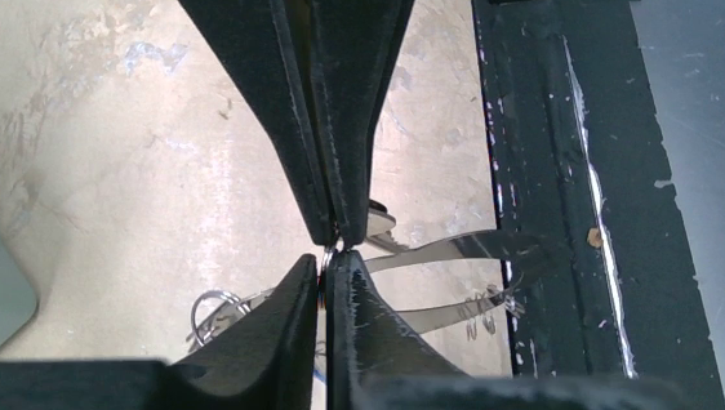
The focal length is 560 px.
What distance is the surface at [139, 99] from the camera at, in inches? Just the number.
17.4
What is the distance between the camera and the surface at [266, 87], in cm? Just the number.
10.1
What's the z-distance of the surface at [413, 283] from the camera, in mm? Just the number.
364
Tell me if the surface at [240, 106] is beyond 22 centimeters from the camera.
yes
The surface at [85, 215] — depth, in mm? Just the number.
415
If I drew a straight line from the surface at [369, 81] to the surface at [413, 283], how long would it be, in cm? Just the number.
27.7
